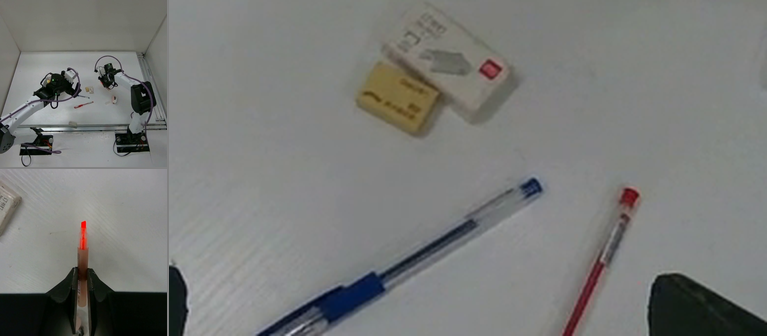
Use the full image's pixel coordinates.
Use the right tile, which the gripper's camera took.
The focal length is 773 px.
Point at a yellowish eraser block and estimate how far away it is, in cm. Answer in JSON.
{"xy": [400, 97], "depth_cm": 34.9}
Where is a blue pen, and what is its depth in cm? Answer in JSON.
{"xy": [395, 273], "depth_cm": 33.8}
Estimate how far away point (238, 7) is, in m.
0.370
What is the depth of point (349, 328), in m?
0.335
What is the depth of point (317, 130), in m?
0.357
